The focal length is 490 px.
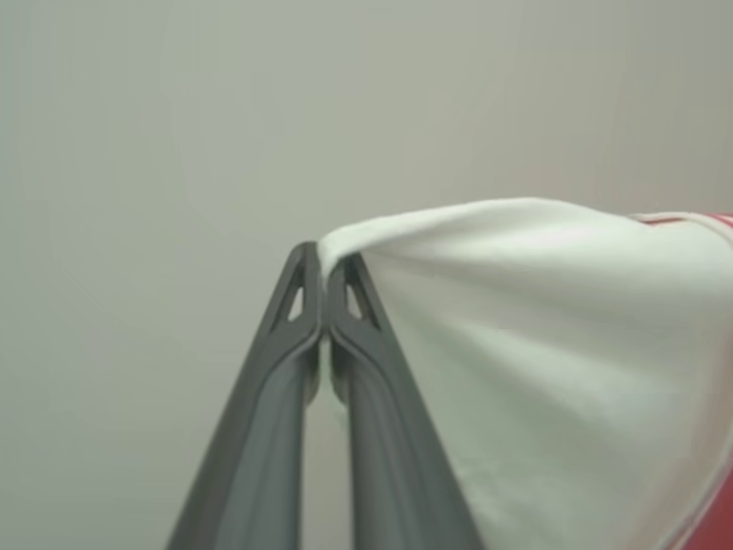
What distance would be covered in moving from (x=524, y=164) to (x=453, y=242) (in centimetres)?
19.9

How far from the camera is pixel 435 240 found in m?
0.12

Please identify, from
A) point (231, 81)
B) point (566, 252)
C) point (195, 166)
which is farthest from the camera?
point (195, 166)

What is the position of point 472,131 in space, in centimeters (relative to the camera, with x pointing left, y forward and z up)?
(-6.3, 29.3, 8.5)

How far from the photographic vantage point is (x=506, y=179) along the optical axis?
0.961 feet

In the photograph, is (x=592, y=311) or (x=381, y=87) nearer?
(x=592, y=311)

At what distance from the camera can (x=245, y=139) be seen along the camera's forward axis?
0.29 m

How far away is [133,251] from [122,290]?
34 millimetres

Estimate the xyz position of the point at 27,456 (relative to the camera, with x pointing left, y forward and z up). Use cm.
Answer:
(30.6, 42.1, -16.6)

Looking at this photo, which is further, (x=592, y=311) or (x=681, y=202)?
(x=681, y=202)

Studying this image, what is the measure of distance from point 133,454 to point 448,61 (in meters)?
0.36

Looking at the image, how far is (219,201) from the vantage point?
1.011 feet

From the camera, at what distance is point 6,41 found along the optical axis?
0.31 metres

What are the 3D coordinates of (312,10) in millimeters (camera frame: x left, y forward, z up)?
(32, 285, 163)

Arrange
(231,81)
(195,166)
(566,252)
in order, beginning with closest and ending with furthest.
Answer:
(566,252) < (231,81) < (195,166)

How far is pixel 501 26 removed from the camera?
0.30 metres

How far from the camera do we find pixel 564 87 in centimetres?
30.3

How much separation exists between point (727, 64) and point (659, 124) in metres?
0.07

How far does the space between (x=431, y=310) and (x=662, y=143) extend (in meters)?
0.26

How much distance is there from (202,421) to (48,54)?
0.895ft

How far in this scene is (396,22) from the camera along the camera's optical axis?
0.29 m

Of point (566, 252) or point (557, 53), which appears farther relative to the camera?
point (557, 53)

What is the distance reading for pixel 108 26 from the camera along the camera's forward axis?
29.3cm
